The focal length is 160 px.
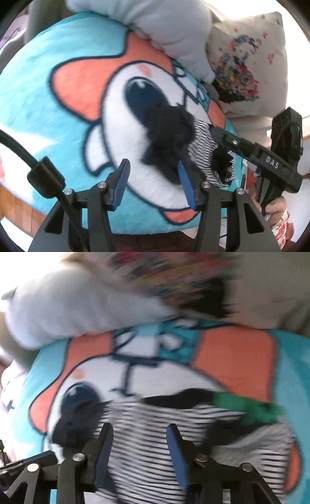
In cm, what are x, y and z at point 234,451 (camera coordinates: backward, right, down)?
(-16.1, 10.0, 8.8)

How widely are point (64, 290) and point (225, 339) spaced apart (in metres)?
0.287

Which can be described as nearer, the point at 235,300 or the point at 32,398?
the point at 235,300

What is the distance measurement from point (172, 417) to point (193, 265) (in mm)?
180

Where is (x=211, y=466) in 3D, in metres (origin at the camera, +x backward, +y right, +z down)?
(-0.069, 0.031, 0.045)

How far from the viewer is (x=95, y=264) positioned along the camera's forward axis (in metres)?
0.156

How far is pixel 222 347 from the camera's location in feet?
0.766

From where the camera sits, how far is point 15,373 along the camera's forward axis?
0.762 metres

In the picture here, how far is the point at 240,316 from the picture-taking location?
19.1 cm

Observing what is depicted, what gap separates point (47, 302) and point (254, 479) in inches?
13.84

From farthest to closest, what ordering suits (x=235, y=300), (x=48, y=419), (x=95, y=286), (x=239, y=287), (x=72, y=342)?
(x=72, y=342) > (x=48, y=419) > (x=95, y=286) > (x=235, y=300) > (x=239, y=287)

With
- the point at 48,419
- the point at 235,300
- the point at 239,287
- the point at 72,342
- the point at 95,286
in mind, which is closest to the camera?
the point at 239,287

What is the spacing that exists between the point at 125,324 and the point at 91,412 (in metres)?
0.172

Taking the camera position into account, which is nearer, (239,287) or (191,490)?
(191,490)

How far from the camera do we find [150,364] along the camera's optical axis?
25.8cm

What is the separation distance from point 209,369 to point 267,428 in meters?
0.120

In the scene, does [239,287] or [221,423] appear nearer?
[239,287]

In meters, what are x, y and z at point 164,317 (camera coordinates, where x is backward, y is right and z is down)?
(-0.262, 0.018, -0.106)

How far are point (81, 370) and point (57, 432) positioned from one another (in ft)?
0.450

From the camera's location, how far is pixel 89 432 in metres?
0.227

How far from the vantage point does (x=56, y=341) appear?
0.379 m

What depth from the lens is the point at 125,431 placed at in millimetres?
211

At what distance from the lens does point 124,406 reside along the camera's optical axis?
0.236m
